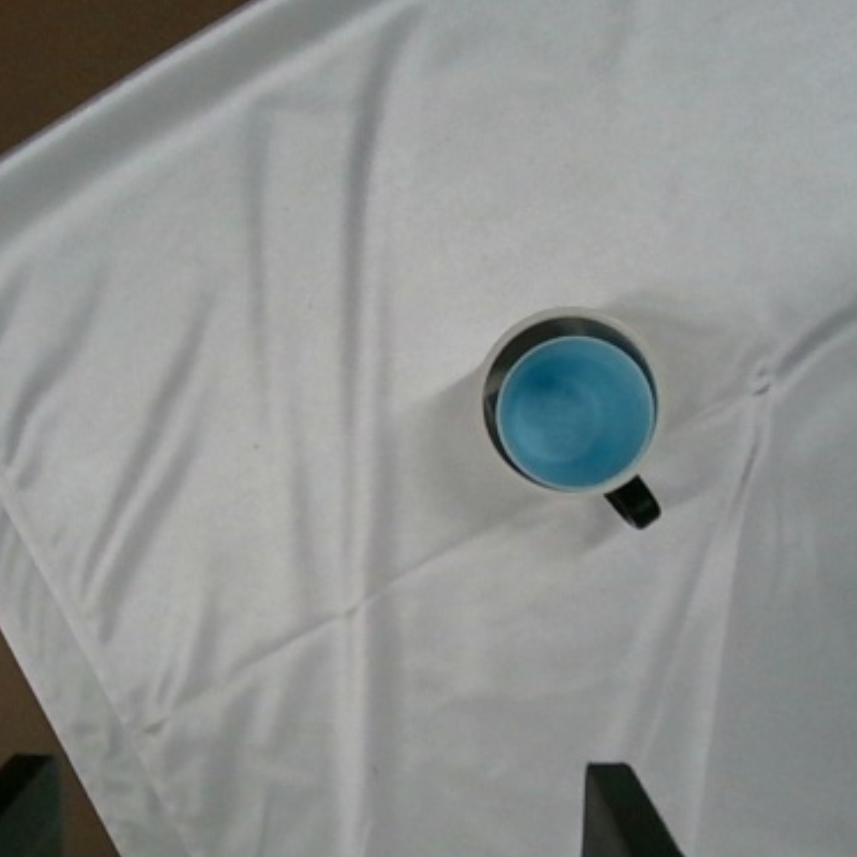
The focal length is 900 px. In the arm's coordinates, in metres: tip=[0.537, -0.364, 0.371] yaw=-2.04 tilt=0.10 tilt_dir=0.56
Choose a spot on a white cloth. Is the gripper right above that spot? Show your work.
White cloth: at (171, 353)
Going straight down, the gripper lands at: (420, 547)
Gap right in the image ~ -0.149 m
Gap up in the image ~ 0.121 m
Image right, in the arm's axes = (cos(yaw), sin(yaw)) = (cos(-2.04), sin(-2.04)) = (-0.452, -0.892)
Image up, in the arm's axes = (-sin(yaw), cos(yaw)) = (0.892, -0.452)
Move = gap right * image right + gap up * image up = -0.149 * (-0.452, -0.892) + 0.121 * (0.892, -0.452) = (0.175, 0.078) m
New position = tip + move = (0.537, -0.364) + (0.175, 0.078) = (0.712, -0.286) m
Length of the move = sqrt(0.175**2 + 0.078**2) = 0.192 m
Lined up (within 0.02 m)? 0.192 >= 0.02, so no
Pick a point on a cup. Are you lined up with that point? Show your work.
Cup: at (570, 404)
Going straight down, the gripper lands at: (420, 547)
Gap right in the image ~ 0.080 m
Gap up in the image ~ 0.082 m
Image right, in the arm's axes = (cos(yaw), sin(yaw)) = (cos(-2.04), sin(-2.04)) = (-0.452, -0.892)
Image up, in the arm's axes = (-sin(yaw), cos(yaw)) = (0.892, -0.452)
Move = gap right * image right + gap up * image up = 0.080 * (-0.452, -0.892) + 0.082 * (0.892, -0.452) = (0.037, -0.108) m
New position = tip + move = (0.537, -0.364) + (0.037, -0.108) = (0.574, -0.472) m
Length of the move = sqrt(0.037**2 + (-0.108)**2) = 0.114 m
Lined up (within 0.02 m)? 0.114 >= 0.02, so no
